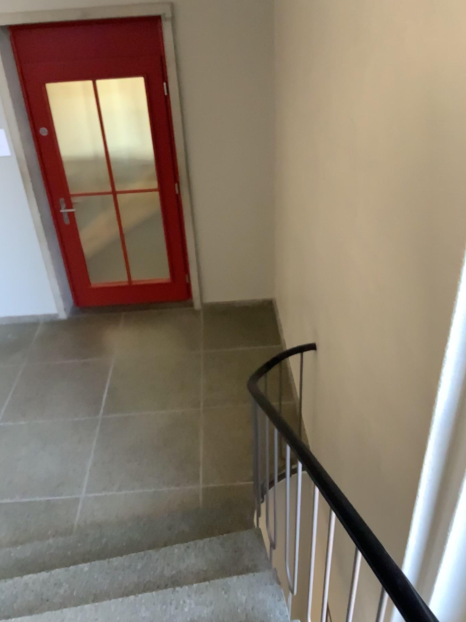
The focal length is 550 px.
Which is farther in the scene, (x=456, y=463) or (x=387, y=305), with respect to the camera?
(x=387, y=305)

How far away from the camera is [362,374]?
2.07 meters

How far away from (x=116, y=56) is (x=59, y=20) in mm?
434

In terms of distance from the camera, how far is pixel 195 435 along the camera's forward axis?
12.2 ft

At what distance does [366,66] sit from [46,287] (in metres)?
3.74

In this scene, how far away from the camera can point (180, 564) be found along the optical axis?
8.68 ft

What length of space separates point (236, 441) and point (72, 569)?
1.31 meters

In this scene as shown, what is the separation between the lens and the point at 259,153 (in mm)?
4354

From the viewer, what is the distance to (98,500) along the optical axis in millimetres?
3309

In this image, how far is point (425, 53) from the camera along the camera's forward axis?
122 cm

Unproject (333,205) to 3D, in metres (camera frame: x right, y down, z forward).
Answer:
(0.43, -0.45, 2.35)

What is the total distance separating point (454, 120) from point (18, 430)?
11.7ft

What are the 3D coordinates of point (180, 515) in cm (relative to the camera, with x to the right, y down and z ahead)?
(-30, 116, 313)

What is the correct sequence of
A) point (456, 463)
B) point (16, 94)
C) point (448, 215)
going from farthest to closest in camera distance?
1. point (16, 94)
2. point (456, 463)
3. point (448, 215)

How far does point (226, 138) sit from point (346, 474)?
279cm

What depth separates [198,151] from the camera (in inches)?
169

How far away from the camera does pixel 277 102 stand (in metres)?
3.81

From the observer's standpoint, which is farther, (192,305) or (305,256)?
(192,305)

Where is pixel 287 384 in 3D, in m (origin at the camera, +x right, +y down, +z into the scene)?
(0.31, 0.41, 3.07)

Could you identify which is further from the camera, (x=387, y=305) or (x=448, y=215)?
(x=387, y=305)

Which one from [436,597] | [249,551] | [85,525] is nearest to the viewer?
[436,597]

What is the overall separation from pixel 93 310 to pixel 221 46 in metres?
2.47

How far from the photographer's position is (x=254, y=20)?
3818 millimetres
